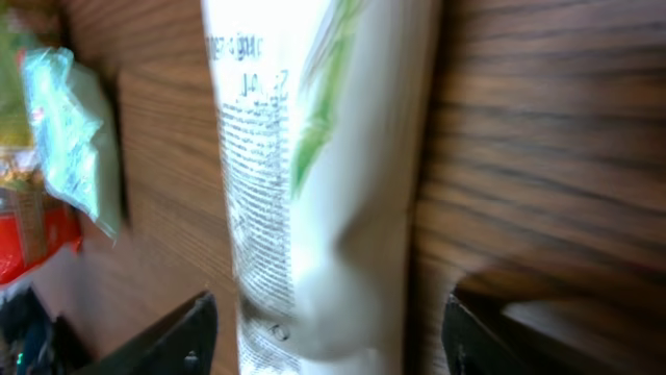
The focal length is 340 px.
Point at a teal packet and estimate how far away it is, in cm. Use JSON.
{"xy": [70, 118], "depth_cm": 21.4}
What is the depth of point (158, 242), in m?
0.223
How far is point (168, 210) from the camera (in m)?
0.205
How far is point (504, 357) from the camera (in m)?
0.063
